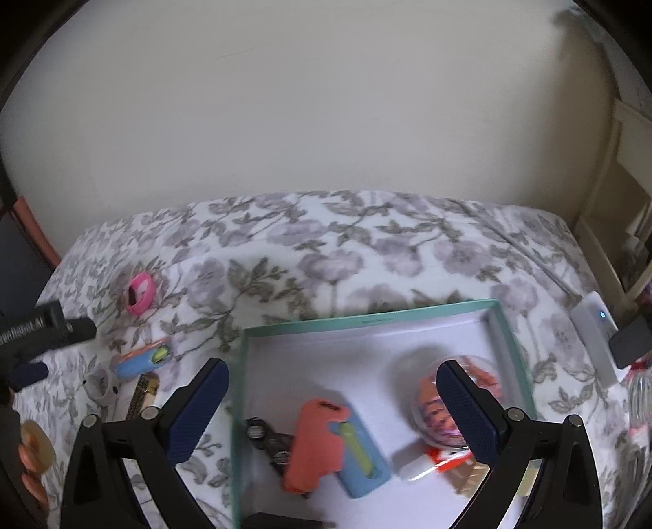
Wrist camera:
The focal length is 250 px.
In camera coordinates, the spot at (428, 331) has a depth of 8 in.
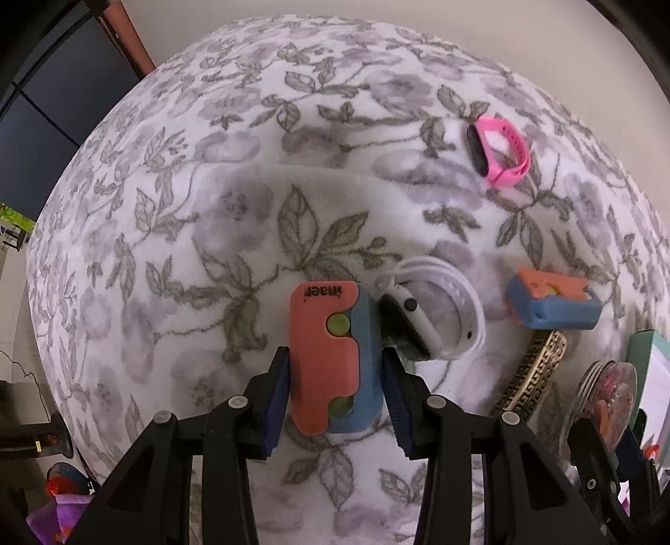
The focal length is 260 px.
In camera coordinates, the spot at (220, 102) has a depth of 8 in.
